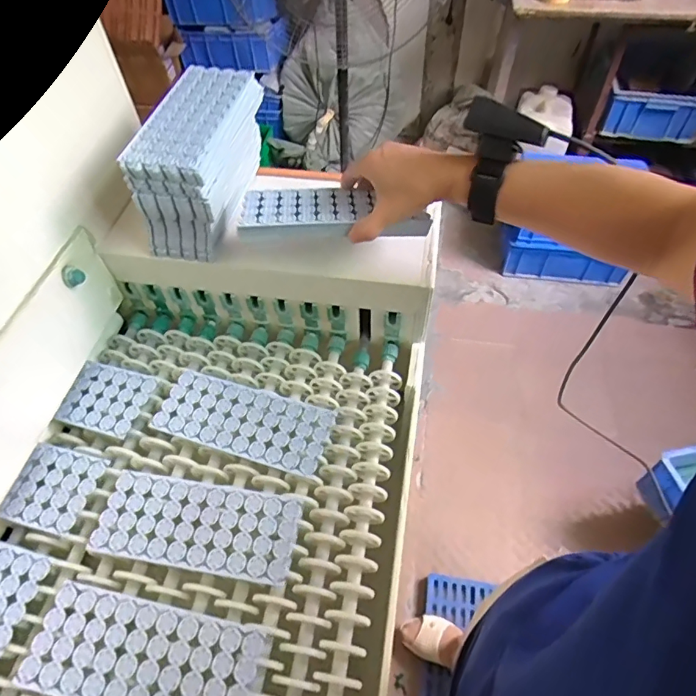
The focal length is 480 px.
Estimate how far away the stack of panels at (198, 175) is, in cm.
59.4
